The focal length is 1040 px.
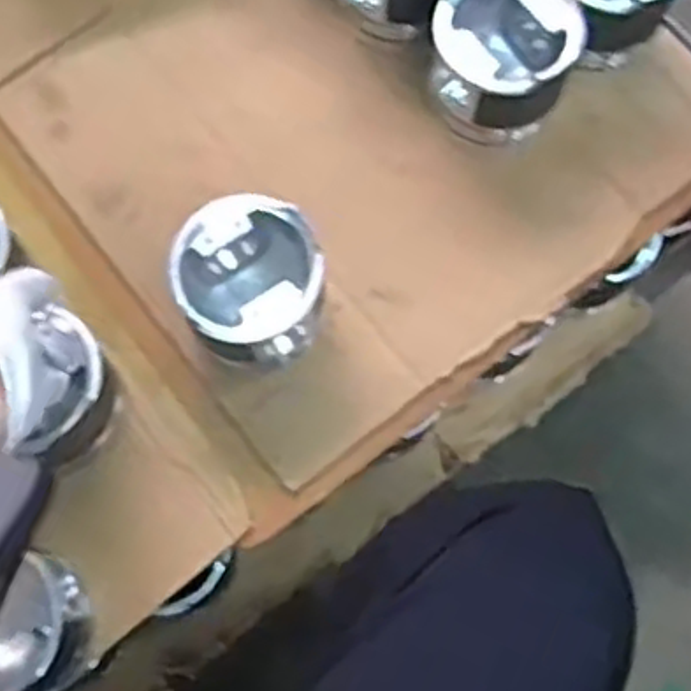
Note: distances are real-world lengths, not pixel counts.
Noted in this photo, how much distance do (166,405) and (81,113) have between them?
0.241m

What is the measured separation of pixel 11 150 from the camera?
0.798 meters

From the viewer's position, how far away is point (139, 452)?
0.758 metres

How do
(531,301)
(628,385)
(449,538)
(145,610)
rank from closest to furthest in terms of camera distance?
(449,538), (145,610), (531,301), (628,385)

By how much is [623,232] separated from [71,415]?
422 millimetres

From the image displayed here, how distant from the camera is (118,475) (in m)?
0.751

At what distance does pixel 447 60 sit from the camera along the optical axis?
0.718m

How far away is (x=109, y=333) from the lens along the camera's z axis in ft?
2.568

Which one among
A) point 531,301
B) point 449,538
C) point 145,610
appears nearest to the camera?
point 449,538

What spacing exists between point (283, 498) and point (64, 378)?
0.179 meters

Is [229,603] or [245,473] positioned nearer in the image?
[245,473]

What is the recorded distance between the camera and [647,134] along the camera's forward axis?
802 millimetres

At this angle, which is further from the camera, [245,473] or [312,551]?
[312,551]

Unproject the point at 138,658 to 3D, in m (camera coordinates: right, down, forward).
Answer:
(-0.163, 0.246, 0.814)

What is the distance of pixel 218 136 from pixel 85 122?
10.5 cm

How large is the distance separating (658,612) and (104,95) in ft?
2.302

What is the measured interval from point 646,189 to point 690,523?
1.318 feet

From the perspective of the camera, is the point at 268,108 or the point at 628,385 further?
the point at 628,385

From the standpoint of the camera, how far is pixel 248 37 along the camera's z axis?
2.729 ft

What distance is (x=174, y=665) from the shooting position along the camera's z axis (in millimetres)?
814

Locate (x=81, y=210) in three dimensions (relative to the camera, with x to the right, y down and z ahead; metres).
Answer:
(-0.201, -0.103, 0.784)

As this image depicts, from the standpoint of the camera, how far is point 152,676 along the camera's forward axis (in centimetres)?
81.2

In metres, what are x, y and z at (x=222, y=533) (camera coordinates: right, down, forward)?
(-0.086, 0.131, 0.722)
